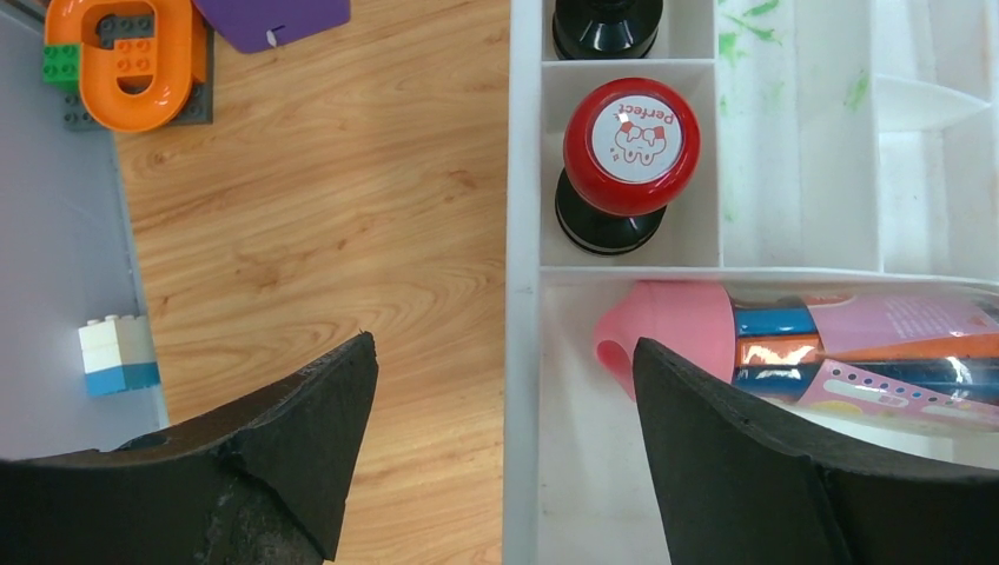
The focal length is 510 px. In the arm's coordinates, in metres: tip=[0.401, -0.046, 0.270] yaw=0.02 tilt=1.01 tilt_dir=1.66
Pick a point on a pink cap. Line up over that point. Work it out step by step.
Pink cap: pixel (674, 312)
Where the gripper would land: (504, 346)
Error right in the image ≈ 0.051 m
Error up in the image ≈ 0.011 m
Image right, in the arm's axes = (cos(yaw), sin(yaw)) = (cos(0.02), sin(0.02)) = (1.000, 0.020)
Image up, in the arm's axes = (-sin(yaw), cos(yaw)) = (-0.020, 1.000)
Move = error right · image right + error up · image up = 0.051 · (1.000, 0.020) + 0.011 · (-0.020, 1.000) = (0.051, 0.012) m
Target = tip + move = (0.401, -0.046) + (0.051, 0.012) = (0.452, -0.034) m
Distance to move = √(0.051² + 0.012²) = 0.052 m
Lined up before the move (within 0.02 m)? 0.052 ≥ 0.02, so no
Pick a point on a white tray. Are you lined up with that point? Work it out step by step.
White tray: pixel (841, 88)
Where the gripper would land: (504, 346)
Error right in the image ≈ 0.116 m
Error up in the image ≈ 0.093 m
Image right, in the arm's axes = (cos(yaw), sin(yaw)) = (cos(0.02), sin(0.02)) = (1.000, 0.020)
Image up, in the arm's axes = (-sin(yaw), cos(yaw)) = (-0.020, 1.000)
Move = error right · image right + error up · image up = 0.116 · (1.000, 0.020) + 0.093 · (-0.020, 1.000) = (0.114, 0.095) m
Target = tip + move = (0.401, -0.046) + (0.114, 0.095) = (0.515, 0.049) m
Distance to move = √(0.114² + 0.095²) = 0.148 m
Lined up (within 0.02 m)? 0.148 ≥ 0.02, so no
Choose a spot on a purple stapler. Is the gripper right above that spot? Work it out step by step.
Purple stapler: pixel (279, 26)
Where the gripper would land: (504, 346)
Error right in the image ≈ -0.211 m
Error up in the image ≈ 0.259 m
Image right, in the arm's axes = (cos(yaw), sin(yaw)) = (cos(0.02), sin(0.02)) = (1.000, 0.020)
Image up, in the arm's axes = (-sin(yaw), cos(yaw)) = (-0.020, 1.000)
Move = error right · image right + error up · image up = -0.211 · (1.000, 0.020) + 0.259 · (-0.020, 1.000) = (-0.216, 0.255) m
Target = tip + move = (0.401, -0.046) + (-0.216, 0.255) = (0.185, 0.209) m
Distance to move = √((-0.216)² + 0.255²) = 0.334 m
Lined up (within 0.02 m)? 0.334 ≥ 0.02, so no
